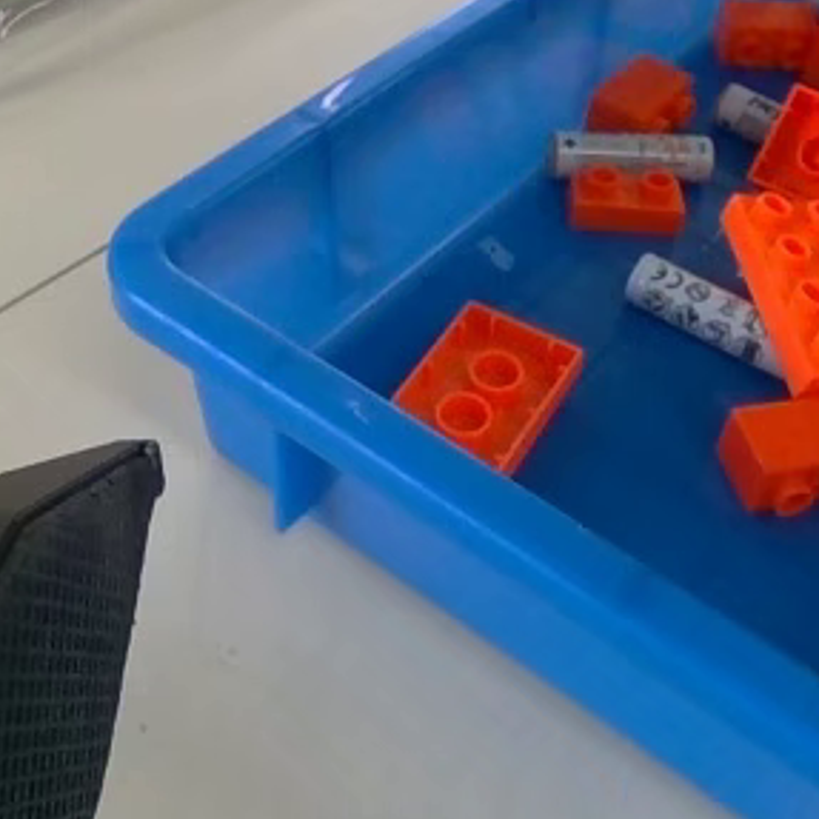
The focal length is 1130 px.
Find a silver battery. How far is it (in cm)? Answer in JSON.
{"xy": [683, 155], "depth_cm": 30.6}
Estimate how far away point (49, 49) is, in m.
0.335
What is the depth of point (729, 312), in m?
0.267
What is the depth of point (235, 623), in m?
0.219
